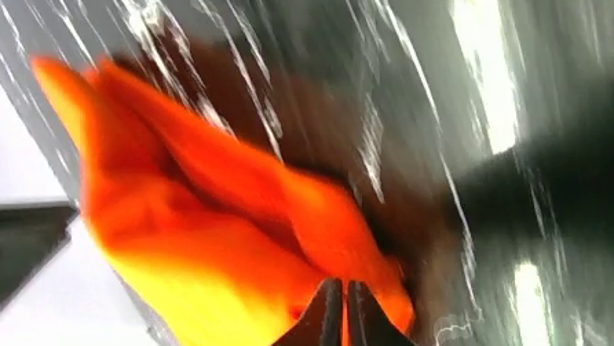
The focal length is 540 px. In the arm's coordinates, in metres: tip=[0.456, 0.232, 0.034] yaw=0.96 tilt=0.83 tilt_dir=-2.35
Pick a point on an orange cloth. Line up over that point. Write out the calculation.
Orange cloth: pixel (226, 236)
Where the gripper would land: (400, 249)
Gap right in the image ≈ -0.055 m
Gap up in the image ≈ -0.014 m, after correcting for the viewing angle (in raw pixels, the point is above the landing spot)
Image right, in the arm's axes = (cos(yaw), sin(yaw)) = (cos(0.96), sin(0.96)) = (0.574, 0.819)
Image up, in the arm's axes = (-sin(yaw), cos(yaw)) = (-0.819, 0.574)
Move = gap right · image right + gap up · image up = -0.055 · (0.574, 0.819) + (-0.014) · (-0.819, 0.574) = (-0.020, -0.053) m
Target = tip + move = (0.456, 0.232) + (-0.020, -0.053) = (0.436, 0.179) m
Distance to move = √((-0.020)² + (-0.053)²) = 0.057 m
Lined up before the move (within 0.02 m)? 0.057 ≥ 0.02, so no
